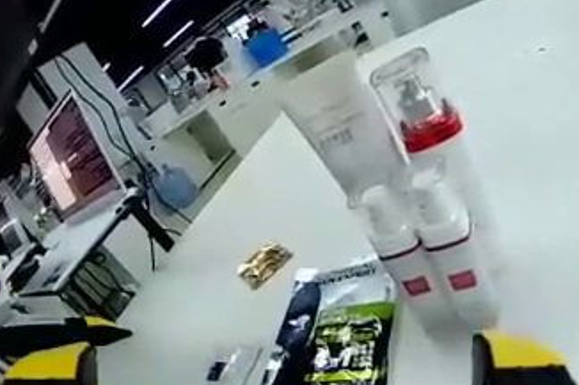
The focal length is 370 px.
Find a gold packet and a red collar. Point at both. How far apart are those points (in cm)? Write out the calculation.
Gold packet: at (265, 267), depth ~ 44.4 cm
Red collar: at (420, 137), depth ~ 20.3 cm
Difference across the image ~ 16.3 cm
Depth difference = 44.4 - 20.3 = 24.1 cm
Distance = sqrt(difference across the image**2 + depth difference**2) = sqrt(16.3**2 + 24.1**2) = 29.1 cm
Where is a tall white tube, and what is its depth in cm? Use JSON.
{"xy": [331, 119], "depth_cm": 22.6}
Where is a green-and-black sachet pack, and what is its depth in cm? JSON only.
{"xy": [336, 337], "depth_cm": 27.8}
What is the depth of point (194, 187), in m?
3.626
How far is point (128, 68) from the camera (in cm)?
484.9
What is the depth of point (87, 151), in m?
0.668
